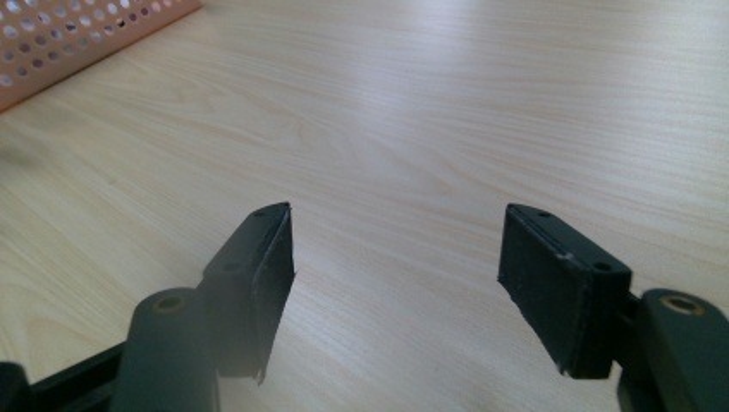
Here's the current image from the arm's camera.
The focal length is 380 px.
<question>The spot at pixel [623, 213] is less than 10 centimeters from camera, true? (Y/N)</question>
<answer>N</answer>
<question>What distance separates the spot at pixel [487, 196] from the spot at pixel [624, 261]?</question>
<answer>Roughly 6.6 centimeters</answer>
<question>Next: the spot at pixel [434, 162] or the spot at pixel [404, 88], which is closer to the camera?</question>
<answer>The spot at pixel [434, 162]</answer>
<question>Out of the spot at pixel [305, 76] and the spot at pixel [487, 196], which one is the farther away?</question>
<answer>The spot at pixel [305, 76]</answer>
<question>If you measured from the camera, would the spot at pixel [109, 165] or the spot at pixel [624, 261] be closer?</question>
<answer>The spot at pixel [624, 261]</answer>
